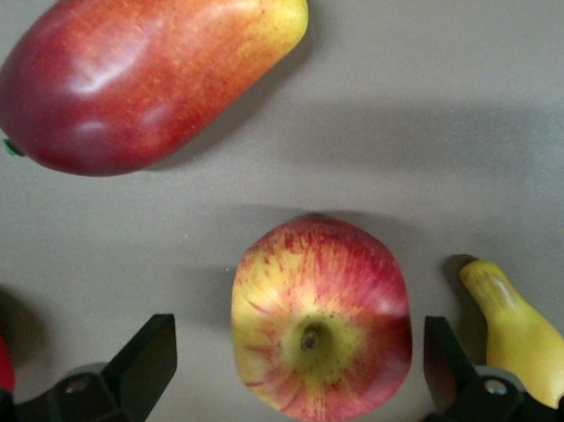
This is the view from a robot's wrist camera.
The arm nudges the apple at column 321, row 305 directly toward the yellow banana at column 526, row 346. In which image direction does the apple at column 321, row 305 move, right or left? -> right
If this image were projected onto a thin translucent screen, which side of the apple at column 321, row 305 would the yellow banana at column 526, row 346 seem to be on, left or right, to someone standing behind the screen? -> left
